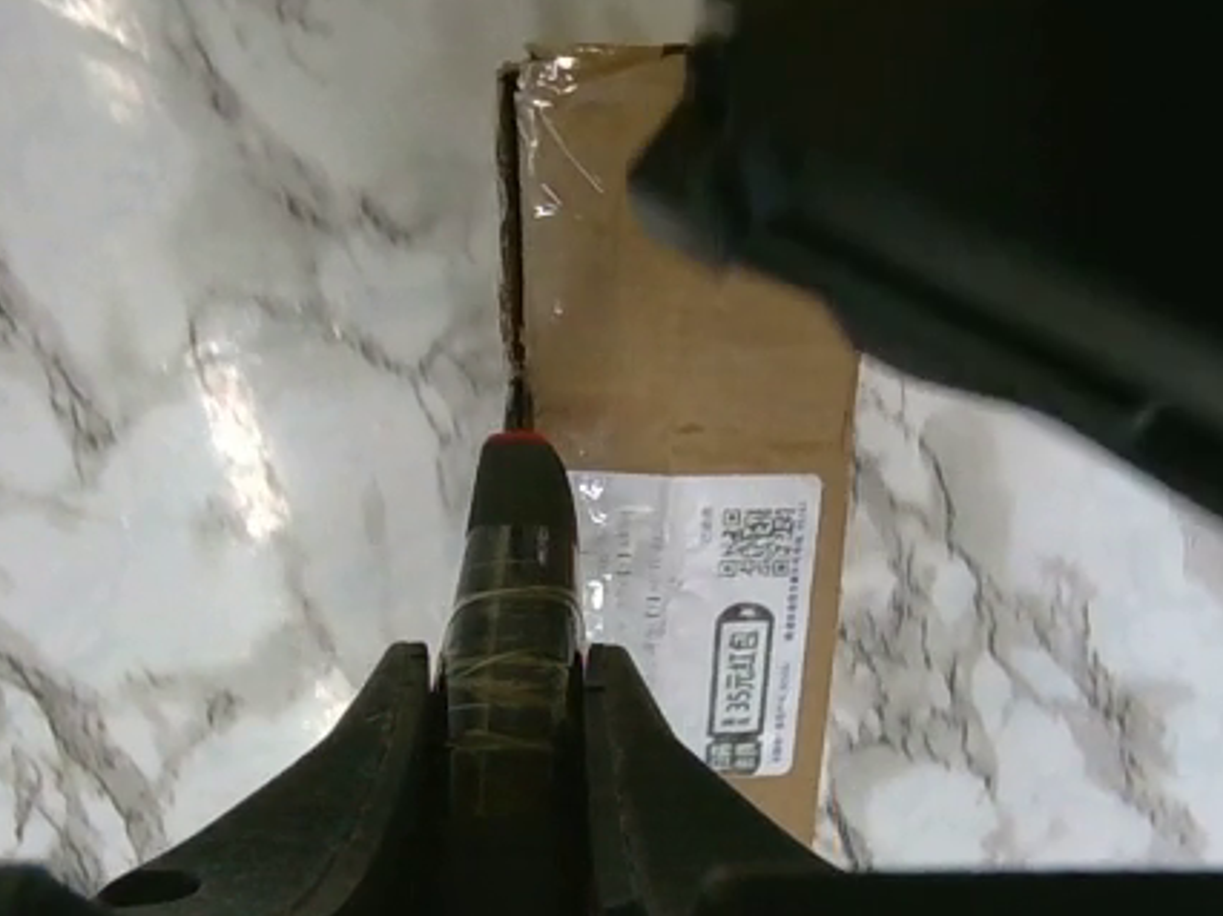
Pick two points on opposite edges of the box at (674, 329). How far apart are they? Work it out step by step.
True size ≈ 18.0 cm
Opposite edges: (591, 46), (814, 806)
Size in the image = √((814 − 591)² + (806 − 46)²) = 792 px
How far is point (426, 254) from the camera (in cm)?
29.4
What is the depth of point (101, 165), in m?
0.282
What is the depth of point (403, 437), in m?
0.312
